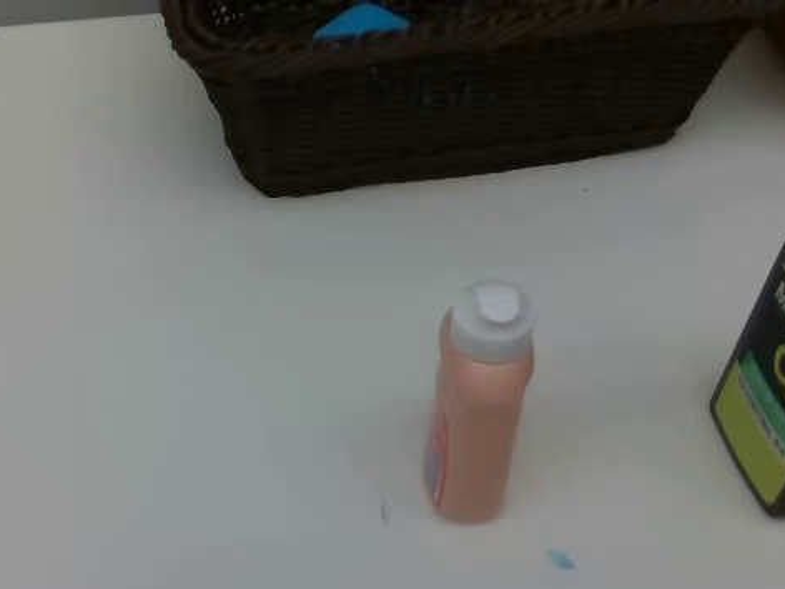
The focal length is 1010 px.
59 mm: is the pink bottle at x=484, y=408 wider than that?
nope
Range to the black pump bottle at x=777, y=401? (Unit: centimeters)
38.8 cm
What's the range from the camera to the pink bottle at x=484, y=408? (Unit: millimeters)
357 mm
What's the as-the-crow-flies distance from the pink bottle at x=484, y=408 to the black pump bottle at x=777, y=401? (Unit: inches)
4.8 in
